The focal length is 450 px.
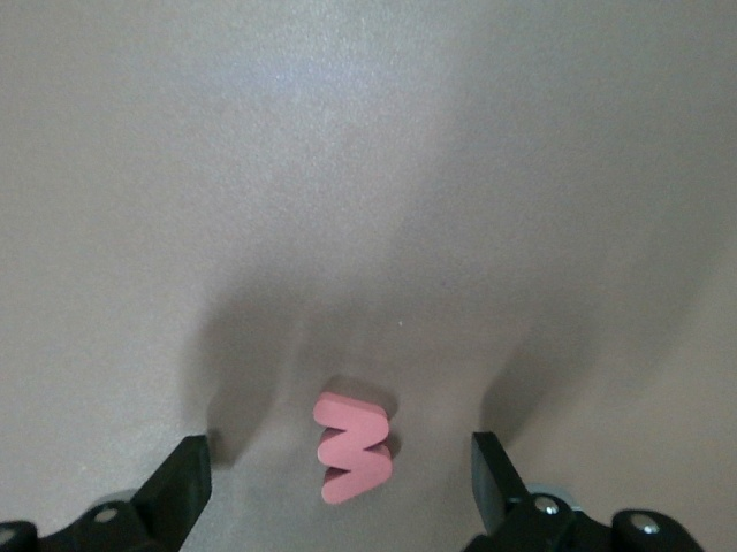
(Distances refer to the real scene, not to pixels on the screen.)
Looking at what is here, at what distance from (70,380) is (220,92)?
0.353ft

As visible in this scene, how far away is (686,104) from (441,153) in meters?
0.083

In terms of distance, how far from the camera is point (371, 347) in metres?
0.150

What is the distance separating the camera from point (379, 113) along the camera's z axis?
5.62 inches

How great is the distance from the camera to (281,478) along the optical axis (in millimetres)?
154

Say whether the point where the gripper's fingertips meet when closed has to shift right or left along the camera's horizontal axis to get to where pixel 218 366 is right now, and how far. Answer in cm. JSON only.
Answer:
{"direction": "left", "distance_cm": 4.1}

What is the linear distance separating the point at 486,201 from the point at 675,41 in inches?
3.13

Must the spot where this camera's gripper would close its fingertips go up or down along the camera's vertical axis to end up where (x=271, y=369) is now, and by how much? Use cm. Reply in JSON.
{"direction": "up", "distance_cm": 2.9}

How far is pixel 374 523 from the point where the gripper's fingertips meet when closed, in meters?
0.031

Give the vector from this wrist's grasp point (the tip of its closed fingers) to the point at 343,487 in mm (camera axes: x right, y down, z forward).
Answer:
(2, 9, -18)

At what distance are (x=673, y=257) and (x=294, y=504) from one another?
15.6cm

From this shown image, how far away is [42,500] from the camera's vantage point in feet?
0.500

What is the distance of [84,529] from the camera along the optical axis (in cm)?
9.8

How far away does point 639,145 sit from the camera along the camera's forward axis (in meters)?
0.146

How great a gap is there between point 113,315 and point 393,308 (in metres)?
0.093

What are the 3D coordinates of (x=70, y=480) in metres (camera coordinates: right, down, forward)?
(-0.103, 0.070, 0.152)

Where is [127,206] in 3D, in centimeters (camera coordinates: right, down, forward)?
(-7.9, -2.3, 14.3)

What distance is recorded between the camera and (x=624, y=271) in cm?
15.0

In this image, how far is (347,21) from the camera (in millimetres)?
140

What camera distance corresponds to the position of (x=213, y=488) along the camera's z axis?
0.503ft

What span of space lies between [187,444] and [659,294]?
0.163m

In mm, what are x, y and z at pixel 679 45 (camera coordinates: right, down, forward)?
(100, -75, 143)
